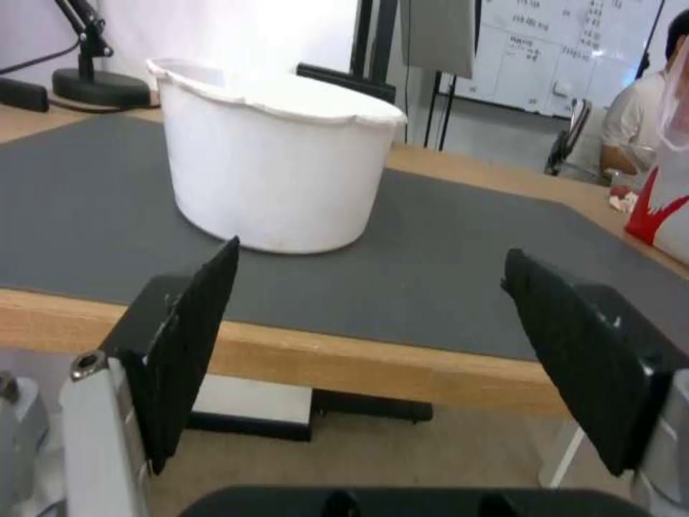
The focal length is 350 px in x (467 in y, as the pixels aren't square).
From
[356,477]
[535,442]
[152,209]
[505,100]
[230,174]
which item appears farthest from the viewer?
[505,100]

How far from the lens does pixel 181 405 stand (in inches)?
3.64

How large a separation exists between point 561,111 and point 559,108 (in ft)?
0.09

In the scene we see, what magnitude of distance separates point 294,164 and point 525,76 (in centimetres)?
304.5

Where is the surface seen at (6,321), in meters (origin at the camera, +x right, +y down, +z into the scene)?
(-0.217, 0.029, 0.220)

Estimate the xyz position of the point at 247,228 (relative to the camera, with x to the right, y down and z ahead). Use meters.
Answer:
(-0.080, -0.020, 0.287)

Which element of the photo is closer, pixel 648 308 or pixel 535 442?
pixel 648 308

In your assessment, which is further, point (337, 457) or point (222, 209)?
point (337, 457)

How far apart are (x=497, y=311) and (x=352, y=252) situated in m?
0.14

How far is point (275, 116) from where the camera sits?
0.24 meters

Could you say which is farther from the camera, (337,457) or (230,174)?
(337,457)

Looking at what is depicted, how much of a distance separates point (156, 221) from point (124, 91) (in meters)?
0.40

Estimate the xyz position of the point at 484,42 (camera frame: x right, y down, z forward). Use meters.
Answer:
(1.062, -1.250, 2.640)

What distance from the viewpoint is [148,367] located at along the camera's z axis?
7.7cm

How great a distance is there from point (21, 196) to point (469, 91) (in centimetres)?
291.0

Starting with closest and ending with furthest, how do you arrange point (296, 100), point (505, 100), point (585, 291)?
point (585, 291) < point (296, 100) < point (505, 100)

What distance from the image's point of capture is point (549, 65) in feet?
8.93

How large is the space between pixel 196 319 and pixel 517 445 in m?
1.59

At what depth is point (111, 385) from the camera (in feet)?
0.23

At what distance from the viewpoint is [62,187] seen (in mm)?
321

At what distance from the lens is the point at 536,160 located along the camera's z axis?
3.13 meters

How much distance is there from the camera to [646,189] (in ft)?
1.75

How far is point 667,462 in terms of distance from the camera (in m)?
0.07
